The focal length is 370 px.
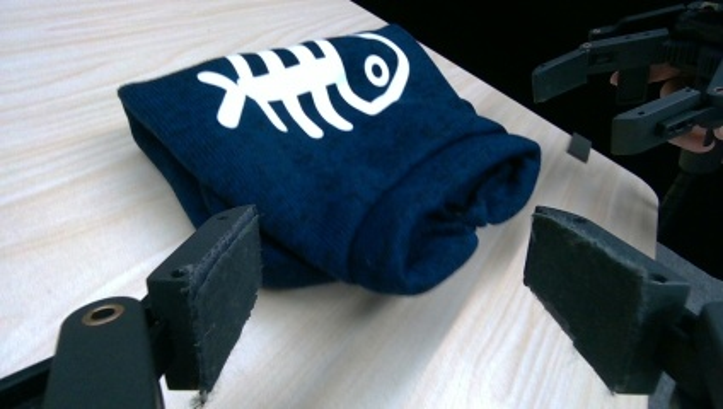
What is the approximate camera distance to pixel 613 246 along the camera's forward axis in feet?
0.239

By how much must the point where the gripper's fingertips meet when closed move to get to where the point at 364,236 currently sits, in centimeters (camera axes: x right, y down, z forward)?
(-0.9, 0.5, 3.2)

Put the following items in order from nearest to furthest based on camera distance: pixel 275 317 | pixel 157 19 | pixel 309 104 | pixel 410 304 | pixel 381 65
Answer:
pixel 275 317
pixel 410 304
pixel 309 104
pixel 381 65
pixel 157 19

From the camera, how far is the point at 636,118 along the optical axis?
0.601ft

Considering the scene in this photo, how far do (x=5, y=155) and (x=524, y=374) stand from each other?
27.4cm

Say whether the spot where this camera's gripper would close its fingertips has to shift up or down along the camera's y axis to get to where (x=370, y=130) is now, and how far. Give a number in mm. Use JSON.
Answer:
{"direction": "up", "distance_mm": 50}

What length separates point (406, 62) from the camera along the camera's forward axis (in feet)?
0.854

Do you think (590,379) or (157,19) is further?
(157,19)

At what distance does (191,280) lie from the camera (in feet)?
0.211

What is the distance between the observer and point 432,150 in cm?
20.0

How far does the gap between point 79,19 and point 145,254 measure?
0.709 feet

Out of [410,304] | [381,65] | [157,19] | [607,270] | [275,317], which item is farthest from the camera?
[157,19]

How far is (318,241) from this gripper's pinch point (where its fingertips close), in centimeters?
4.3

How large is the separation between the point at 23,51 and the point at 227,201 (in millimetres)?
195

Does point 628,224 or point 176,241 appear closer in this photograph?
point 176,241

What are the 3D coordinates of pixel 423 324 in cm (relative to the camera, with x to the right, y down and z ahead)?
(3.1, 6.0, 18.4)

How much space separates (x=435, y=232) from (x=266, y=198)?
7.8 cm

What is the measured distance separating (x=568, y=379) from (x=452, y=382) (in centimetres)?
6.7

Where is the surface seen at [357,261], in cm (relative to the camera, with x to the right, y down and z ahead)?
(-0.2, 2.2, 14.1)

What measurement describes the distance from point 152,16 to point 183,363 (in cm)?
32.3

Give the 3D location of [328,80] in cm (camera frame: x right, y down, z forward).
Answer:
(-2.0, -7.4, 22.2)

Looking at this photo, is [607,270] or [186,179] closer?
[607,270]

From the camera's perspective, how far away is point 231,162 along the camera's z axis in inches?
6.08

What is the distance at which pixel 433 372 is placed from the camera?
17.0 cm

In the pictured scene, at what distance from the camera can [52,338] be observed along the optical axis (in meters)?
0.135

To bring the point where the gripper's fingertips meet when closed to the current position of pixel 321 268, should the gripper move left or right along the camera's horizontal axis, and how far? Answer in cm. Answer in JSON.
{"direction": "left", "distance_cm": 2.6}

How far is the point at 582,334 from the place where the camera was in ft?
0.256
